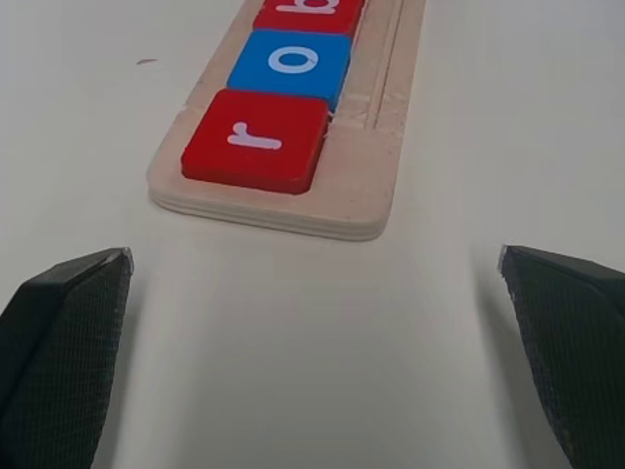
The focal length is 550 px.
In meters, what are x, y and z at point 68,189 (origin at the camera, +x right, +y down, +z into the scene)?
(-0.064, -0.012, 0.139)

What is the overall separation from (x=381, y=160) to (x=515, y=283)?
1.87 inches

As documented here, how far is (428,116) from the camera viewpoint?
0.154 metres

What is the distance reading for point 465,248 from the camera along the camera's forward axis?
125 millimetres

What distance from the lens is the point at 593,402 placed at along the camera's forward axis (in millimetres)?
78

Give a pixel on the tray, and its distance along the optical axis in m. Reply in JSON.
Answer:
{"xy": [377, 178], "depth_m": 0.132}

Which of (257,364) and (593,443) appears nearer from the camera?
(593,443)

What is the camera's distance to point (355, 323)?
114mm

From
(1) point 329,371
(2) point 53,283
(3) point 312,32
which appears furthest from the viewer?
(3) point 312,32

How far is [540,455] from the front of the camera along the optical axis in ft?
0.322

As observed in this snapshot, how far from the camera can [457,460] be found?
0.321ft

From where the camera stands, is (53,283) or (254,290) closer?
(53,283)

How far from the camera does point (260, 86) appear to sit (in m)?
0.146

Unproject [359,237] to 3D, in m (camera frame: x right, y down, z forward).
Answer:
(0.010, 0.001, 0.126)

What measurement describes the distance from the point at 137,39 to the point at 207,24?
0.082ft

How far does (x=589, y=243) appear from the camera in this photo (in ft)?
0.413

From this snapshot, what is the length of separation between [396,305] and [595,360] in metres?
0.044
